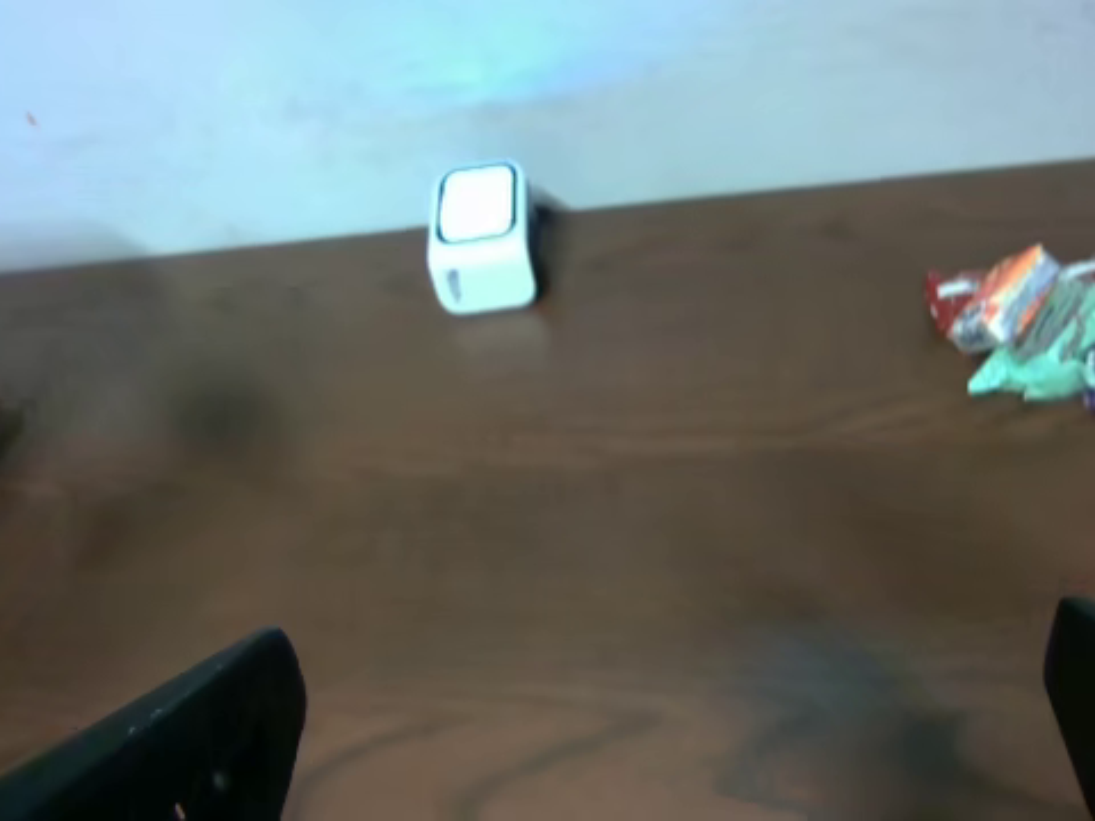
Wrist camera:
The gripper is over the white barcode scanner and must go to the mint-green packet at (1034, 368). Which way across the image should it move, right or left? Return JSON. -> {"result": "right"}
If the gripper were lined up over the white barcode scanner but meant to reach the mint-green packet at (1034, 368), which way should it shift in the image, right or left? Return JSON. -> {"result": "right"}
